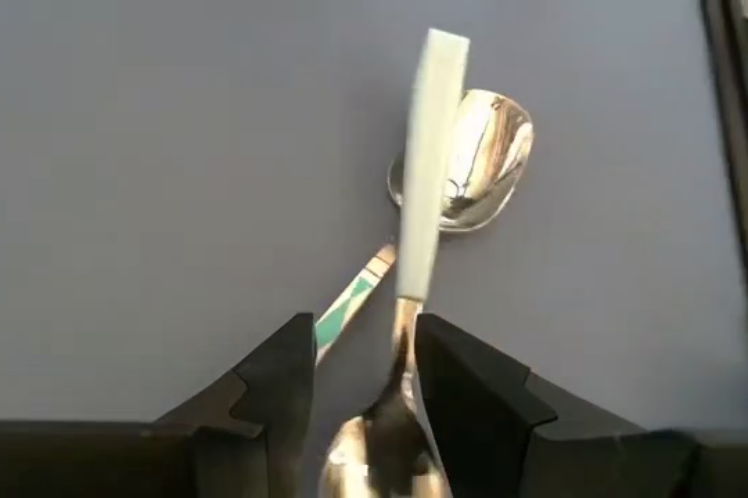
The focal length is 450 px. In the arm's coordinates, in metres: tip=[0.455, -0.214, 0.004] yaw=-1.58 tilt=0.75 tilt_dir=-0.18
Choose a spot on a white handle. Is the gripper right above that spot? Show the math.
White handle: pixel (432, 105)
Spot straight below the gripper: (356, 337)
Offset right in the image ≈ 0.016 m
Offset up in the image ≈ 0.056 m
Image right, in the arm's axes = (cos(yaw), sin(yaw)) = (cos(-1.58), sin(-1.58)) = (-0.009, -1.000)
Image up, in the arm's axes = (-sin(yaw), cos(yaw)) = (1.000, -0.009)
Move = offset right · image right + offset up · image up = 0.016 · (-0.009, -1.000) + 0.056 · (1.000, -0.009) = (0.056, -0.017) m
Goal = tip + move = (0.455, -0.214) + (0.056, -0.017) = (0.511, -0.231) m
Distance to move = √(0.056² + (-0.017)²) = 0.059 m
Lined up (within 0.02 m)? 0.059 ≥ 0.02, so no
